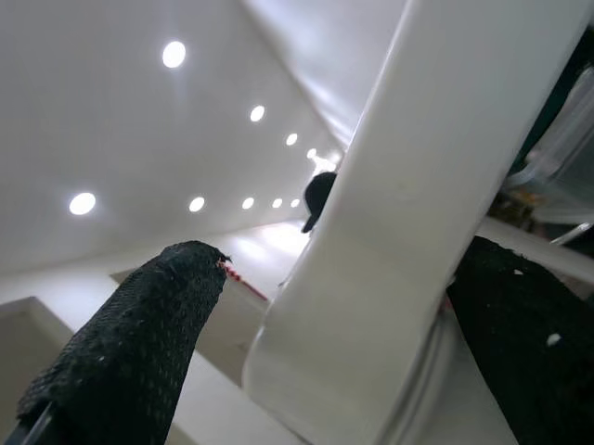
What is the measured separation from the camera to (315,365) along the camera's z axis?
0.300 feet

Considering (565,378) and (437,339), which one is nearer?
(565,378)

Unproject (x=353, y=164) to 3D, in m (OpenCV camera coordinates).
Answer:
(0.012, -0.013, 0.086)

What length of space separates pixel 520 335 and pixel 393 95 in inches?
2.11

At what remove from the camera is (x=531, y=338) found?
6.5 cm

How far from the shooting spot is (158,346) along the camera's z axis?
66 millimetres

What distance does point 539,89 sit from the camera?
0.247 feet

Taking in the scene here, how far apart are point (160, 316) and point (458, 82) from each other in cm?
7.5

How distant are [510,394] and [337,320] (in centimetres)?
3.7

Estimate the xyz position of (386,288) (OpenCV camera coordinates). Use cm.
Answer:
(1.9, 1.5, 8.5)

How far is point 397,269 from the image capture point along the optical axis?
83 mm

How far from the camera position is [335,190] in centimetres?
8.8

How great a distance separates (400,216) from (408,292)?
17 mm

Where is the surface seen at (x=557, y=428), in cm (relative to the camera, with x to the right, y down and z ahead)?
(4.2, 3.4, 6.1)

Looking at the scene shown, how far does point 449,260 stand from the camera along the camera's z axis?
0.080 m

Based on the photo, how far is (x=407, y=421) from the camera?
0.084 m

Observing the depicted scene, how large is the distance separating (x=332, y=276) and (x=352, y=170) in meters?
0.025

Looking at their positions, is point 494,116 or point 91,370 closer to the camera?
point 91,370

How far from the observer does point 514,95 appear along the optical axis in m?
0.076
